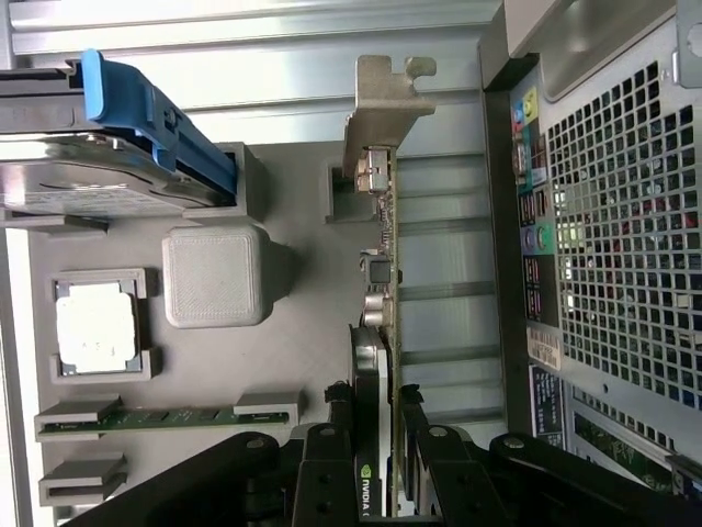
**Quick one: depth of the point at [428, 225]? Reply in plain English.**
I'd estimate 26.7 centimetres.

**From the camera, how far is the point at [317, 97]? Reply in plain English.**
Depth: 26.3 centimetres.

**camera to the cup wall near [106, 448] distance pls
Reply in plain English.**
No cup wall in view, so I can't say.

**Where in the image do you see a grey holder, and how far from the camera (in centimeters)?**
[268, 404], 24.0 centimetres

